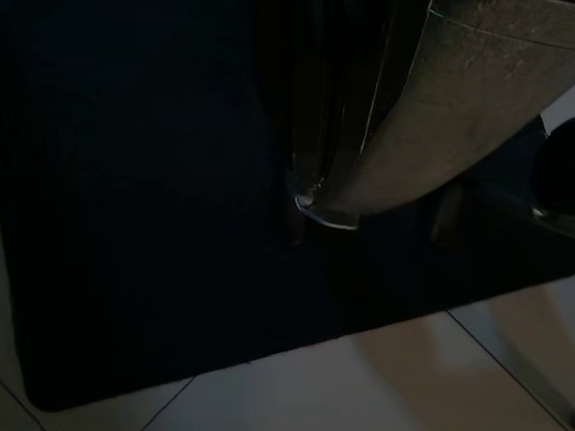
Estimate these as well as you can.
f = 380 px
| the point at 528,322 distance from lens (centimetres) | 62 |
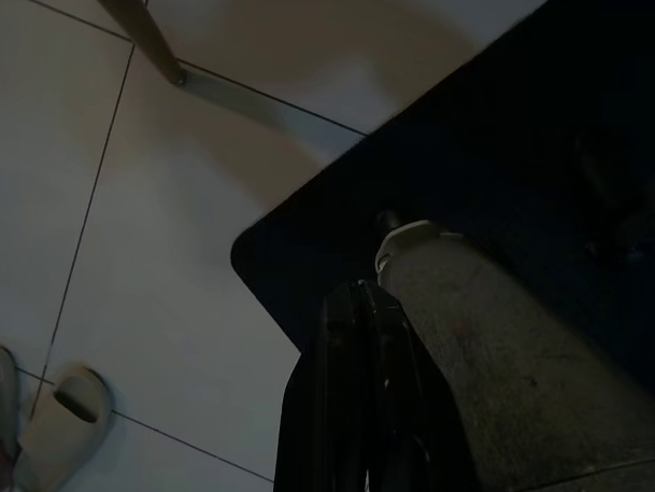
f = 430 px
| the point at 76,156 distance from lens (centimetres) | 59 |
